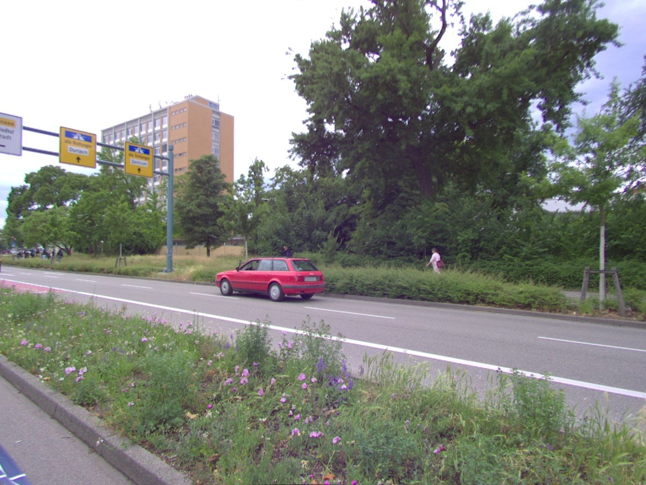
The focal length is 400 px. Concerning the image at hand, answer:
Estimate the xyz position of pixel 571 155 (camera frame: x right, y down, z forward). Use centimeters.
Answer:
(655, -224, 1095)

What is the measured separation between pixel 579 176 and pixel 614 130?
121cm

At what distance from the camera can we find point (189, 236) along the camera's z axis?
39.9 m

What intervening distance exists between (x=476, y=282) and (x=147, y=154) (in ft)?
62.4

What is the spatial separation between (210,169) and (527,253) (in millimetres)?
31389

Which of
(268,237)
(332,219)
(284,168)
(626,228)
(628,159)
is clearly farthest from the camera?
(284,168)

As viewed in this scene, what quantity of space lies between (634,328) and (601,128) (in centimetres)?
445

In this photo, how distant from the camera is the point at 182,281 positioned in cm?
2128

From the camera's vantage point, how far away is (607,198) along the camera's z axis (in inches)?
393

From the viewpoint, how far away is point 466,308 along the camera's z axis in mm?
11755

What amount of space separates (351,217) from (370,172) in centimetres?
1408

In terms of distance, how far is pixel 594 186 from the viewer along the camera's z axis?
32.7 ft

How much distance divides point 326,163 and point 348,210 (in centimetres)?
1228

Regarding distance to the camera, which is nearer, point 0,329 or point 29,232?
point 0,329

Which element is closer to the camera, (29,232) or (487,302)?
(487,302)

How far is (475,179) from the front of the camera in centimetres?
2468

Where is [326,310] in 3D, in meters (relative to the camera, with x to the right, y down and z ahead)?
(0.08, 1.81, 11.12)

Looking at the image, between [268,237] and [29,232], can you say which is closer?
[268,237]

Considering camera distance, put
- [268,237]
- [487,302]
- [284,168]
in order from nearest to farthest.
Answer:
[487,302]
[268,237]
[284,168]

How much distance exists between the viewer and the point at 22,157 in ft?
57.0

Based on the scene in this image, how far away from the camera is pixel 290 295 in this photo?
40.8 feet

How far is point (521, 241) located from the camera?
17.7 m

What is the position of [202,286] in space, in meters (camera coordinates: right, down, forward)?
(-6.06, 2.13, 19.93)
